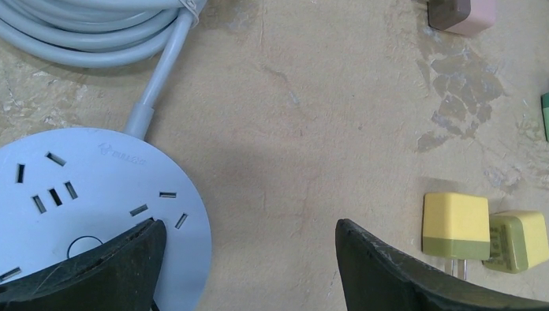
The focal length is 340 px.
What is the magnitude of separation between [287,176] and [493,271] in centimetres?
19.8

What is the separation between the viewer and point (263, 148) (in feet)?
0.677

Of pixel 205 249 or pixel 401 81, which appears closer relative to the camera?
pixel 205 249

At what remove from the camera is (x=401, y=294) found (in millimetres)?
80

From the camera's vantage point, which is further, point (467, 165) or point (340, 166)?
point (467, 165)

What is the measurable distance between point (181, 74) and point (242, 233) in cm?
9.7

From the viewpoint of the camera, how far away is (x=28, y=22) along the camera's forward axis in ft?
0.491

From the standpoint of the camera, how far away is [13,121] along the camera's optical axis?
0.515ft

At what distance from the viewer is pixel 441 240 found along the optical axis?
0.231 m

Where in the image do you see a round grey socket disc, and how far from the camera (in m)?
(45, 199), 0.134 m

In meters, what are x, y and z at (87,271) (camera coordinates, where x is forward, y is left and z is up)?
(0.083, 0.048, -0.029)

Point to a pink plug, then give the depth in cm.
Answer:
(463, 1), 25.3 cm

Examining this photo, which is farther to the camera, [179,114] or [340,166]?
[340,166]

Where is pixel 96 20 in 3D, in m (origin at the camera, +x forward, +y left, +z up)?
(0.148, 0.078, 0.059)

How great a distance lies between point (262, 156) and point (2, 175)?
12.6cm

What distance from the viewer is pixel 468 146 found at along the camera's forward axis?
27.6 cm

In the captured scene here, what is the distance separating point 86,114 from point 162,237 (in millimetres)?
80

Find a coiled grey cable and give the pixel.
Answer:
(69, 17)

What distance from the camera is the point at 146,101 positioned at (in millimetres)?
164

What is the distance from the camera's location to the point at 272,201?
20.5cm
